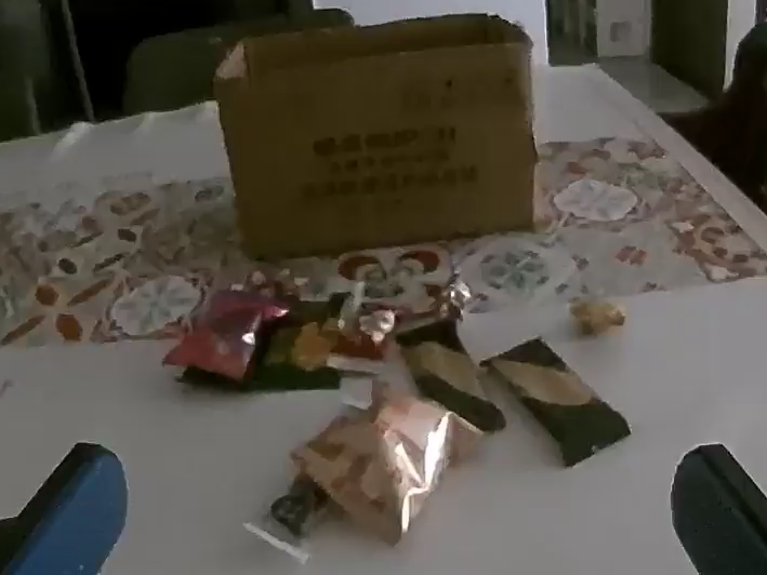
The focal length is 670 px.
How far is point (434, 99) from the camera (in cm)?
46.8
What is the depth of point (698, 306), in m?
0.419
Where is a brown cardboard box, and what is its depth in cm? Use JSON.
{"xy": [398, 132], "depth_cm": 47.9}
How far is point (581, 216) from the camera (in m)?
0.541
